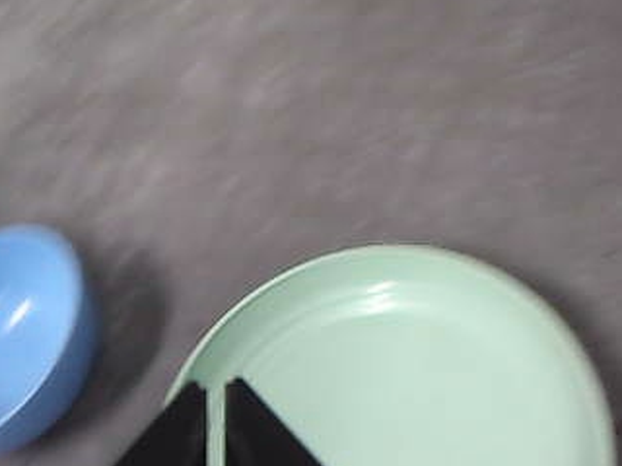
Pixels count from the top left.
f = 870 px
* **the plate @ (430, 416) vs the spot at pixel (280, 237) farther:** spot at pixel (280, 237)
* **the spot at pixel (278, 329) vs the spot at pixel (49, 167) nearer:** spot at pixel (278, 329)
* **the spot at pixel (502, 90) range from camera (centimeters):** 48.1
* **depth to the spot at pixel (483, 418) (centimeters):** 38.4
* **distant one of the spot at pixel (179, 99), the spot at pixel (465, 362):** spot at pixel (179, 99)
